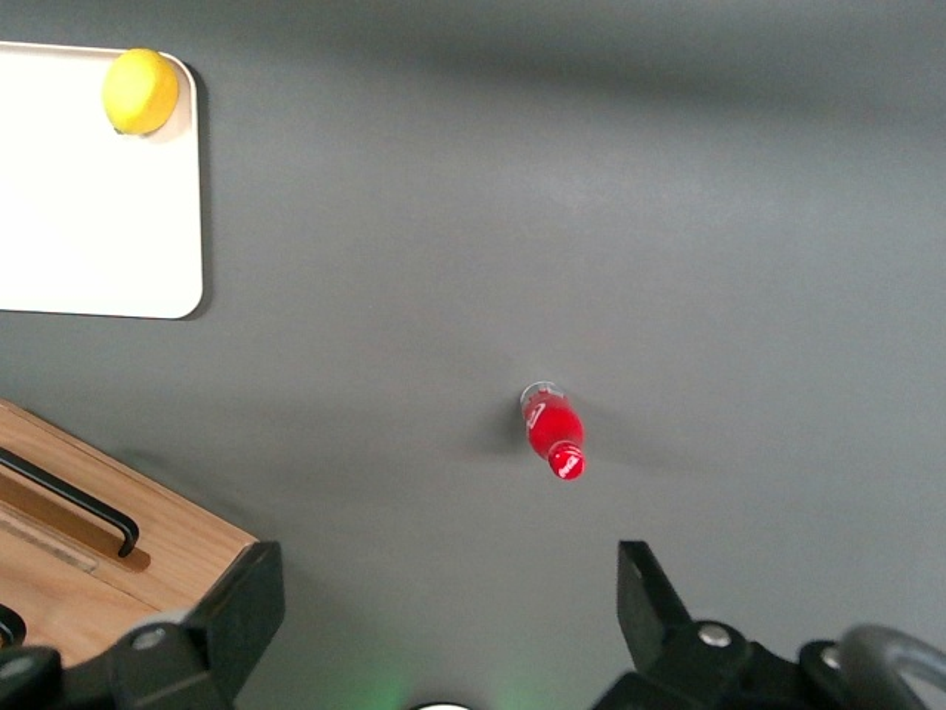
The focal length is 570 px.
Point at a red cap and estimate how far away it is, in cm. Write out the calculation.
Location: (566, 459)
Opposite edges: (566, 443), (566, 479)
Size in the image = 479 − 443 = 36 px
Real size ≈ 3.0 cm
Depth = focal length × real size ÷ size in the image = 570 × 3.0 ÷ 36 = 47.5 cm
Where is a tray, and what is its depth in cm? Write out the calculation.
Location: (99, 206)
Opposite edges: (101, 49), (101, 314)
Size in the image = 314 − 49 = 265 px
Real size ≈ 26.6 cm
Depth = focal length × real size ÷ size in the image = 570 × 26.6 ÷ 265 = 57.2 cm
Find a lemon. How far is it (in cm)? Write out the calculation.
Location: (139, 89)
Opposite edges: (140, 49), (140, 133)
Size in the image = 133 − 49 = 84 px
Real size ≈ 7.5 cm
Depth = focal length × real size ÷ size in the image = 570 × 7.5 ÷ 84 = 50.9 cm
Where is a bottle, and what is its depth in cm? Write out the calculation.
Location: (553, 425)
Opposite edges: (530, 443), (578, 418)
Size in the image = √((578 − 530)² + (443 − 418)²) = 54 px
Real size ≈ 5.1 cm
Depth = focal length × real size ÷ size in the image = 570 × 5.1 ÷ 54 = 53.8 cm
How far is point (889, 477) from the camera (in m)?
0.67
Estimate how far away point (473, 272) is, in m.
0.61
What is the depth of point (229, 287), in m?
0.61
